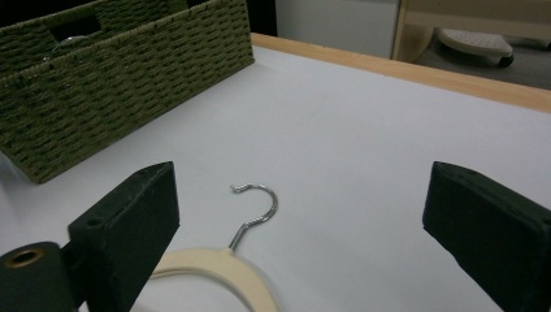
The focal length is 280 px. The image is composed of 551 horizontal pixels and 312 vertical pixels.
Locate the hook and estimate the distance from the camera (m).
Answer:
(276, 204), 0.272 m

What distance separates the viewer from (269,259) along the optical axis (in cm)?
23.3

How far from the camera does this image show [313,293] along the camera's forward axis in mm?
209

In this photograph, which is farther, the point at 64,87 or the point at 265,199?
the point at 64,87

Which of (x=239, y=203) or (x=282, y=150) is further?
(x=282, y=150)

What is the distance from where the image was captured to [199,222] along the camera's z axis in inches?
10.56

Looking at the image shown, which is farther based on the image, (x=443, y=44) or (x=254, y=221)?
(x=443, y=44)

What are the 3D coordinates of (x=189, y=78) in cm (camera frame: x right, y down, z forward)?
(-13.0, -11.7, 42.7)

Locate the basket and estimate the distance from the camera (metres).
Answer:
(122, 83), 0.359 metres

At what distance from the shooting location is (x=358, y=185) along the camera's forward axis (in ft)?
0.916

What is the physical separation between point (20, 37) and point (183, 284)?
50.9 centimetres

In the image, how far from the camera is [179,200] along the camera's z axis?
0.959ft

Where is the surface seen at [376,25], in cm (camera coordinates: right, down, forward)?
(49.6, -63.9, 137.7)

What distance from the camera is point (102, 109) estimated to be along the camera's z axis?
1.152ft

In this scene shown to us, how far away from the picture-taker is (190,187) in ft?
0.997

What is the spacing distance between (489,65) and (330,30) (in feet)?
2.876

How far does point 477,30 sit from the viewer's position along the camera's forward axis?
1.155 m

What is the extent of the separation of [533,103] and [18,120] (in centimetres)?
60.8

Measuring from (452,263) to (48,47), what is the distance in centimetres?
65.8
